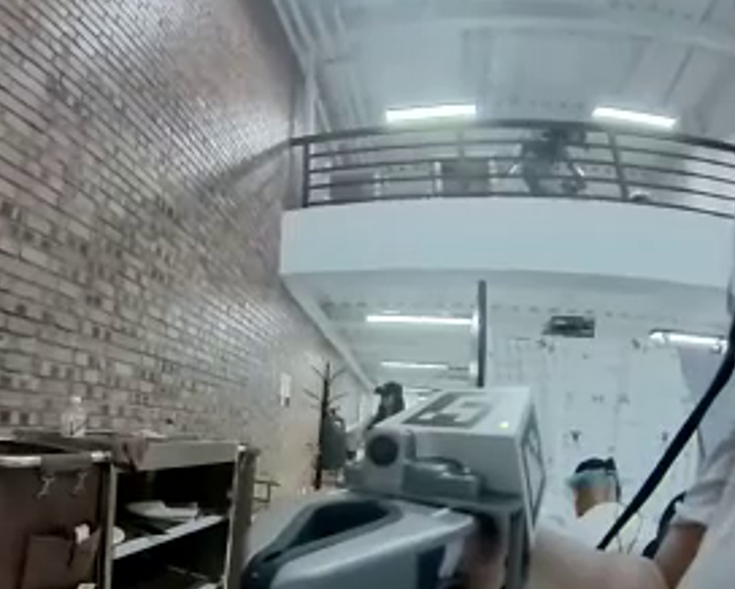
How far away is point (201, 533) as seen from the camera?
4.404ft

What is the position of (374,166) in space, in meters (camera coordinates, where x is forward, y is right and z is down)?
(4.067, 0.093, -1.197)

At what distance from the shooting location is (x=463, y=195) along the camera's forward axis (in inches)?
151.77

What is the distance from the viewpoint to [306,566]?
12.0 centimetres

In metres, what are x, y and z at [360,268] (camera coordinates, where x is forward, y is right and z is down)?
(3.623, -0.054, -0.216)

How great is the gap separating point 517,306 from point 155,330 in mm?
3393

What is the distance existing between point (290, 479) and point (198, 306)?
241.3cm

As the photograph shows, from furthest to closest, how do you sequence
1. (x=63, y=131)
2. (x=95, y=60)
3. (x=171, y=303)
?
(x=171, y=303) > (x=95, y=60) > (x=63, y=131)

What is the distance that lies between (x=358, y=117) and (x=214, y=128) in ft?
11.682

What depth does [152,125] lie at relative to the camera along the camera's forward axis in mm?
1811

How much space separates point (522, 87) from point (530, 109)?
287 millimetres

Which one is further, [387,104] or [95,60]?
[387,104]

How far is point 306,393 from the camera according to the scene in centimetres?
437.2

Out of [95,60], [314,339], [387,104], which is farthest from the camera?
[387,104]

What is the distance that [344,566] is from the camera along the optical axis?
125 millimetres

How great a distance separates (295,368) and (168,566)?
2.736 metres

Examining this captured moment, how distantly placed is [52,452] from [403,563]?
926mm

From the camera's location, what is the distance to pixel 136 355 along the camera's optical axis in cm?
155.3

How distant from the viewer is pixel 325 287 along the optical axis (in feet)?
12.882

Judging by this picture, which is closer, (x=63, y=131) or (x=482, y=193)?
(x=63, y=131)

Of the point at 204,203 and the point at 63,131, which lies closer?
the point at 63,131

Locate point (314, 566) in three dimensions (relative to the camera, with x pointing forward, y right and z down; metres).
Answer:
(0.121, -0.012, 0.092)

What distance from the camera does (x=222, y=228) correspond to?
8.248ft
